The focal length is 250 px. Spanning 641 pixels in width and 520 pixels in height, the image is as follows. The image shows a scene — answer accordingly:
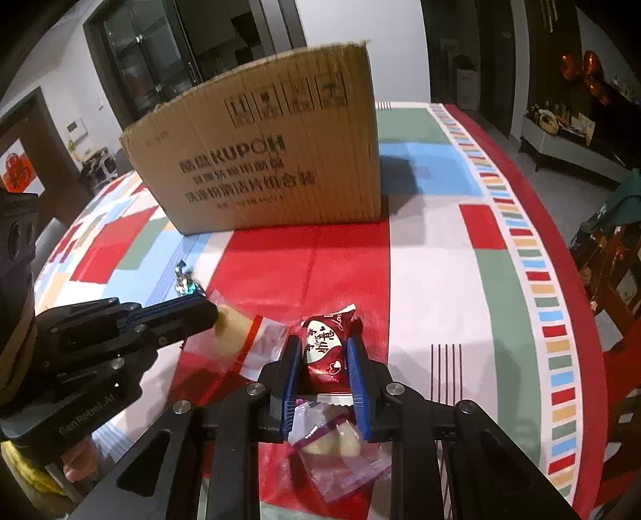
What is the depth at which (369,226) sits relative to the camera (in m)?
0.211

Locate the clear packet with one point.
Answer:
(240,340)

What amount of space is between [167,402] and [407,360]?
0.582 feet

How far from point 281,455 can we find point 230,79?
23.4 centimetres

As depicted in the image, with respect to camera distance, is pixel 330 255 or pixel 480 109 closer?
pixel 330 255

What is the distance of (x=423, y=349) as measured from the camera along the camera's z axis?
0.139 m

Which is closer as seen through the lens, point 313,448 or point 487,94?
point 313,448

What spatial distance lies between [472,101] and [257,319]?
3599 millimetres

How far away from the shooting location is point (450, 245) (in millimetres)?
182

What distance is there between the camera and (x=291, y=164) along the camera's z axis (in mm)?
170

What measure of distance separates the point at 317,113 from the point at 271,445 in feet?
0.678

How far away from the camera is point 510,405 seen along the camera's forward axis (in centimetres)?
10.1

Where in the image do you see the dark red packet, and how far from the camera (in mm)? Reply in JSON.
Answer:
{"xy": [327, 348], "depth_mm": 115}

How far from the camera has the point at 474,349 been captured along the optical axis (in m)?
0.130

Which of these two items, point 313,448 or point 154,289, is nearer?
point 313,448

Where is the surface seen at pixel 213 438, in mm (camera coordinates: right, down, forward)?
(-37, 55, 64)

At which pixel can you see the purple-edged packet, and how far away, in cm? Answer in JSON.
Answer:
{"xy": [341, 452], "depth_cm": 10.4}

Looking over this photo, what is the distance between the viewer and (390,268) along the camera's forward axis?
180 mm

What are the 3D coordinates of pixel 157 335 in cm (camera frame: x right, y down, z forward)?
(-8.3, 3.0, 10.0)

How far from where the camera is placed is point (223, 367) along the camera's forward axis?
156 millimetres
